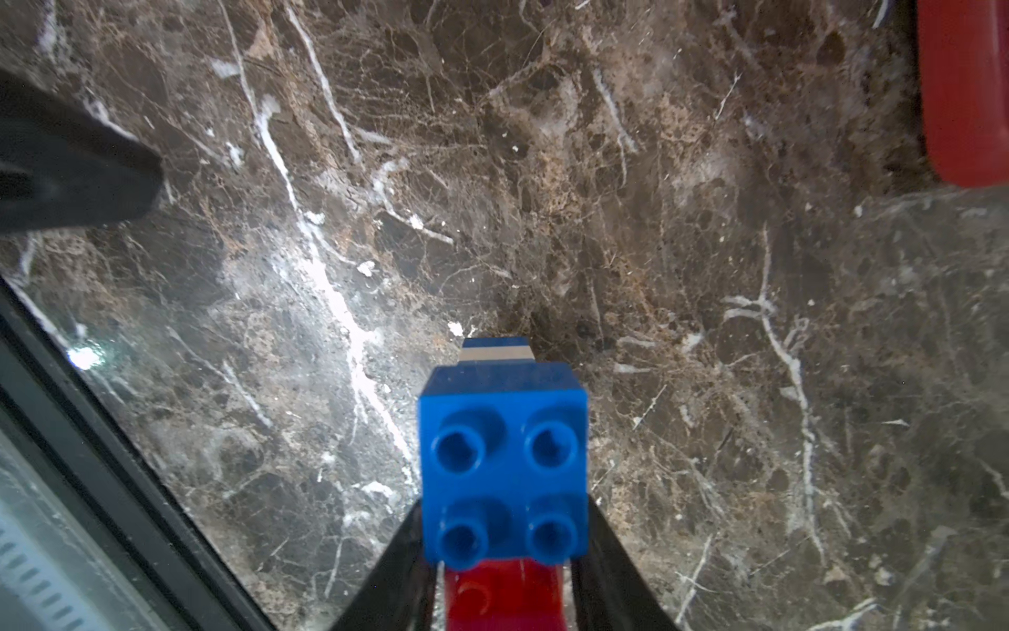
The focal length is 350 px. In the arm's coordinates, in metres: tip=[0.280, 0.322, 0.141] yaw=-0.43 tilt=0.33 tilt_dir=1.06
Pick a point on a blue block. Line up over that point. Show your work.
Blue block: pixel (502, 469)
Where the gripper would land: (505, 515)
Error right in the image ≈ -0.002 m
Error up in the image ≈ 0.028 m
Image right, in the arm's axes = (cos(yaw), sin(yaw)) = (cos(-0.43), sin(-0.43)) = (0.909, -0.417)
Image up, in the arm's axes = (-sin(yaw), cos(yaw)) = (0.417, 0.909)
Move = error right × image right + error up × image up = -0.002 × (0.909, -0.417) + 0.028 × (0.417, 0.909) = (0.010, 0.026) m
Target = tip + move = (0.280, 0.322) + (0.010, 0.026) = (0.290, 0.348) m
Distance to move = √(0.010² + 0.026²) = 0.028 m
Lined up before moving (within 0.02 m)? 0.028 ≥ 0.02, so no
